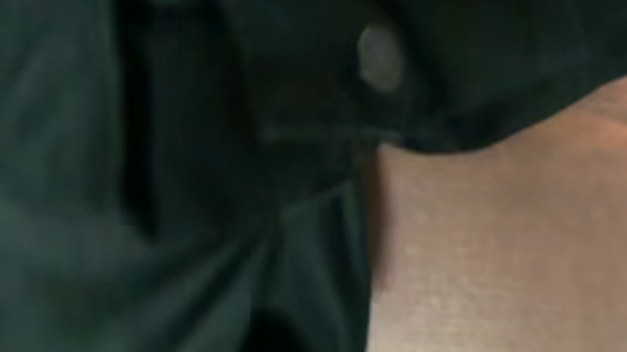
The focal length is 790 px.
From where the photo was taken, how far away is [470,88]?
0.727 feet

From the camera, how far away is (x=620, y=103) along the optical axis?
0.831 ft

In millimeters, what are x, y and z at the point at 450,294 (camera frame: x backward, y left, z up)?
(-262, -47, -40)

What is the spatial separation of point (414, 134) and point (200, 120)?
0.06 m

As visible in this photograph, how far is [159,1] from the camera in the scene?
8.35 inches

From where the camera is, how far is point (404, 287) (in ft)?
0.87

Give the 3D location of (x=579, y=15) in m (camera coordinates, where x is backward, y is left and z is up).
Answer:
(-0.219, -0.076, 0.046)

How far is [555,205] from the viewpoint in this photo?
0.26 meters

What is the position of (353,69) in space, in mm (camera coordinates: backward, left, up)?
(-209, -11, 28)

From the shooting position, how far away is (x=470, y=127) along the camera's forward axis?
9.29 inches

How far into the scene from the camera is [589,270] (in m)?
0.25

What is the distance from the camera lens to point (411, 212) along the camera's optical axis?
265 millimetres

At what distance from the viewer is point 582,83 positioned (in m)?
0.24

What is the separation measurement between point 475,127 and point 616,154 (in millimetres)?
55
